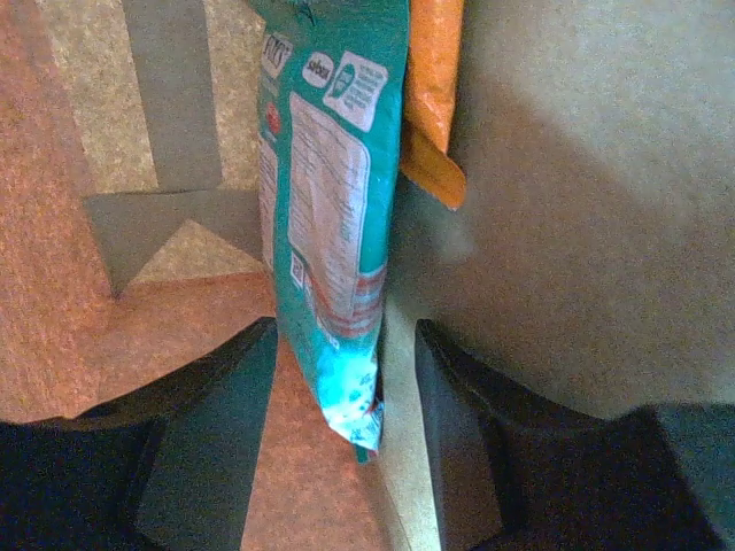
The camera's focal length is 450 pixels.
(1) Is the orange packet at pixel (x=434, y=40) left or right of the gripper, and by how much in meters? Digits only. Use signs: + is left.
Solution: -0.022
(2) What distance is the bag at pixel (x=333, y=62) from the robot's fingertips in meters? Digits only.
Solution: 0.083
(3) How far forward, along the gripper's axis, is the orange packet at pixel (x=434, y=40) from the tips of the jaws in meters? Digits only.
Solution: 0.018
